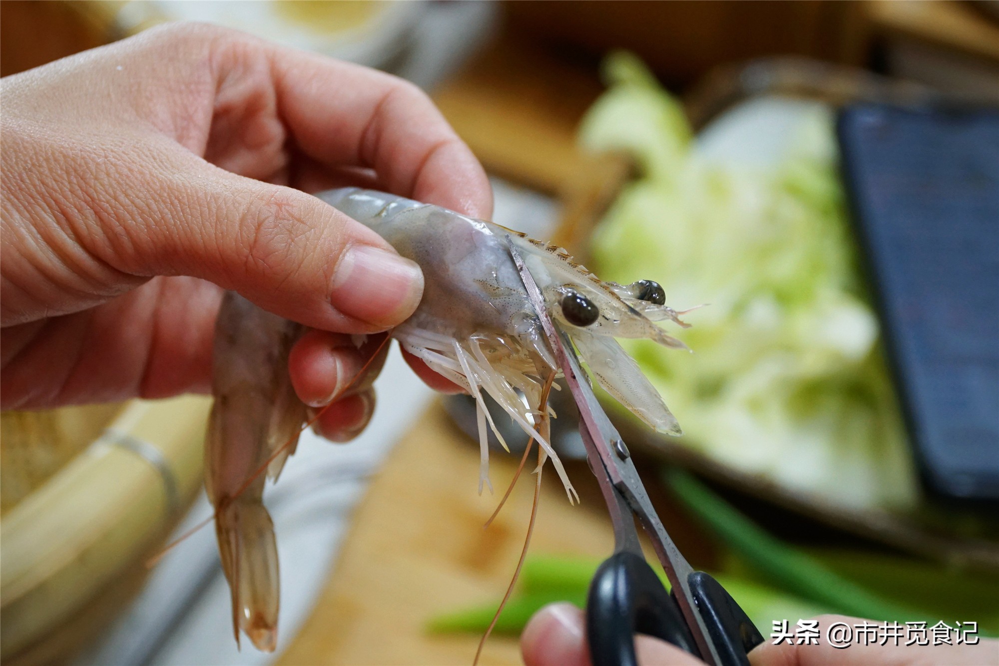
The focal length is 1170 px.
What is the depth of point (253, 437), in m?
0.269
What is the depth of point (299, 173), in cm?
31.5
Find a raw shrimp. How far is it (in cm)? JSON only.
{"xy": [441, 336], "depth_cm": 24.1}
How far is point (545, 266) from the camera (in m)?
0.233
